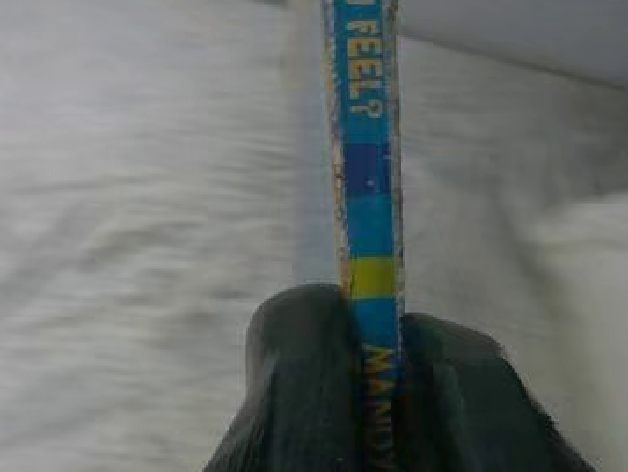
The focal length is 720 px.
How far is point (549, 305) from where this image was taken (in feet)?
2.331

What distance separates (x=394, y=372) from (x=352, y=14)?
0.139 feet

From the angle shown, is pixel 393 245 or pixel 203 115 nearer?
pixel 393 245

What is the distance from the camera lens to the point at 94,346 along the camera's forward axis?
535mm

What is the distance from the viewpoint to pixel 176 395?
510 mm

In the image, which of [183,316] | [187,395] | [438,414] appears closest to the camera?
[438,414]

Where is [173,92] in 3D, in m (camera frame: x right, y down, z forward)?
(-0.180, -0.183, 0.942)

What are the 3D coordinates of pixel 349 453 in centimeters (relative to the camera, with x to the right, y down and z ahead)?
(0.3, 2.0, 6.5)

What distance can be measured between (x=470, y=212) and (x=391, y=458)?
77.5cm

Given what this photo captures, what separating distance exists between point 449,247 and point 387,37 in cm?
69.9

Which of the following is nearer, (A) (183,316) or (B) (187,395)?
(B) (187,395)

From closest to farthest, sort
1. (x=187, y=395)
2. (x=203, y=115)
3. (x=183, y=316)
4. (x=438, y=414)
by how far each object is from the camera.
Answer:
(x=438, y=414), (x=187, y=395), (x=183, y=316), (x=203, y=115)

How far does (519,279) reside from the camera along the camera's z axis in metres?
0.744

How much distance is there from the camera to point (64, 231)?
65.0cm

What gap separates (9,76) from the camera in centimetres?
89.6

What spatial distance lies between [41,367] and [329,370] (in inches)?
18.97

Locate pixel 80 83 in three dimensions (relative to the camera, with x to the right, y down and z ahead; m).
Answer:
(-0.292, -0.189, 0.917)

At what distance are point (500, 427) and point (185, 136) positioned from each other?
0.818 metres

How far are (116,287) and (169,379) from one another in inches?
4.49

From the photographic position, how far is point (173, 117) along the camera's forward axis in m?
0.890

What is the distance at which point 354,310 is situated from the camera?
0.287 feet

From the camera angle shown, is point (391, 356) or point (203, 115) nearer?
point (391, 356)

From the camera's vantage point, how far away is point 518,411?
69mm
